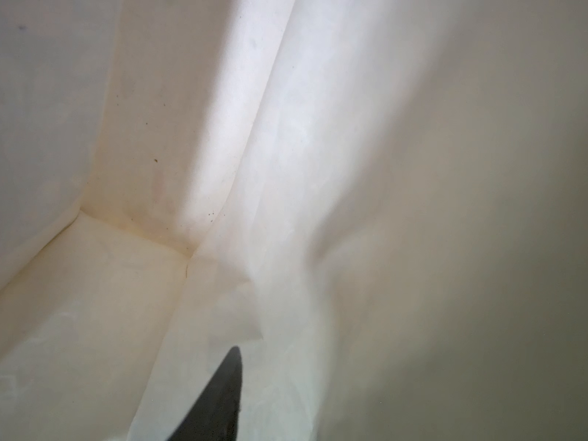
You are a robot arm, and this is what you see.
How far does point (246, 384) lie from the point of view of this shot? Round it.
About 17 cm.

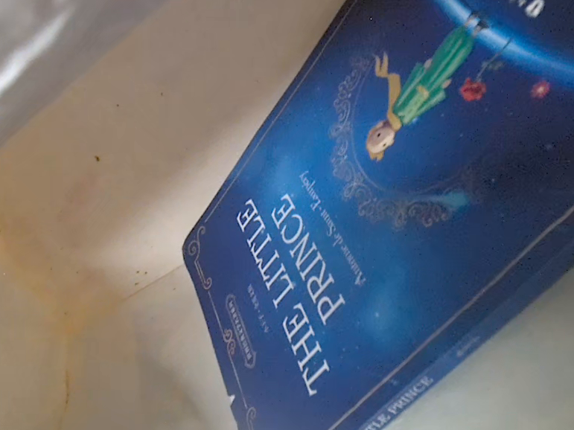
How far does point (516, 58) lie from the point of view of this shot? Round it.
About 17 cm.

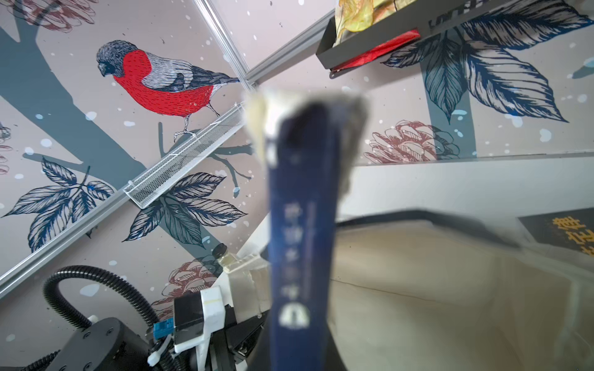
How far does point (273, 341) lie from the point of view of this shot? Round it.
About 7 cm.

